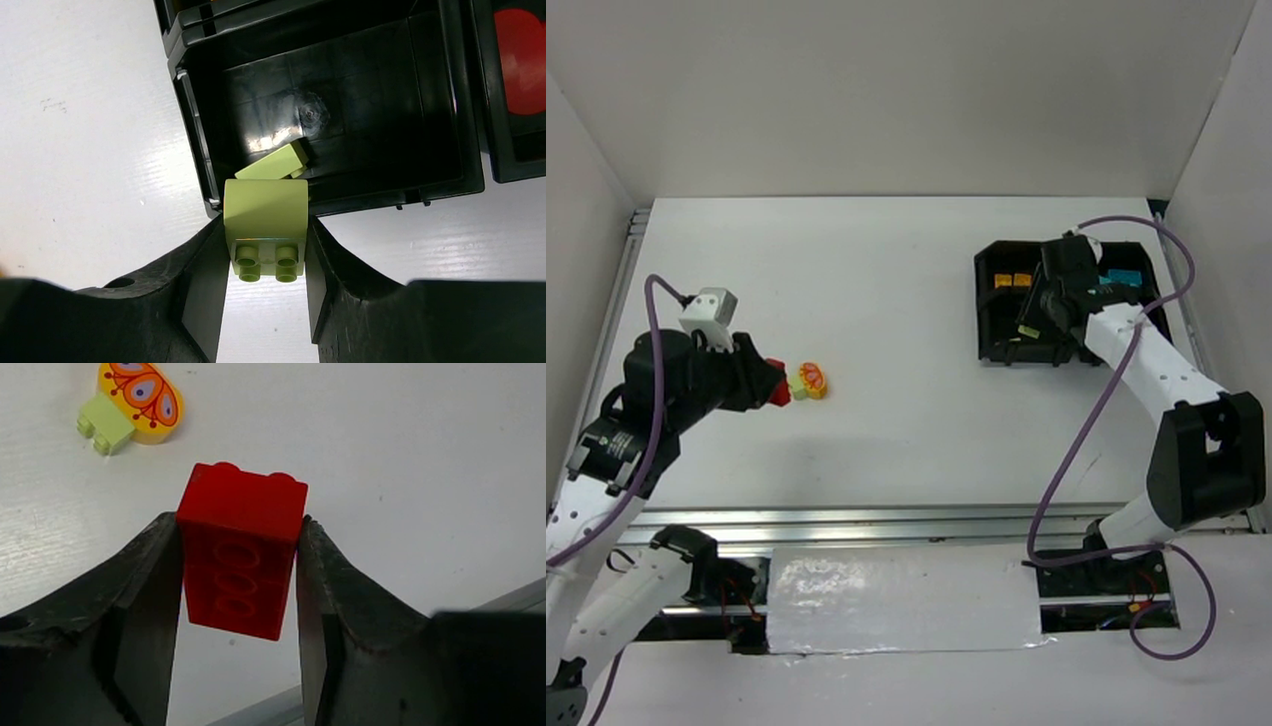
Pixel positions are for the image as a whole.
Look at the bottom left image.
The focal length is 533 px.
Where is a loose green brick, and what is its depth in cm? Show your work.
Position in the image: (104, 424)
Opposite edges: (85, 403), (124, 446)
Size in pixels = √((124 - 85)² + (446 - 403)²) = 58 px
Real size ≈ 3.6 cm
Depth = focal length × real size / size in pixels = 533 × 3.6 / 58 = 33.1 cm
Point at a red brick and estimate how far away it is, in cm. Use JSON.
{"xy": [242, 534], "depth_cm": 13.6}
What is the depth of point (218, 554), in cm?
14.5
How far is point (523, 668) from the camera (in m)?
0.032
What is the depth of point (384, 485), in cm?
42.8
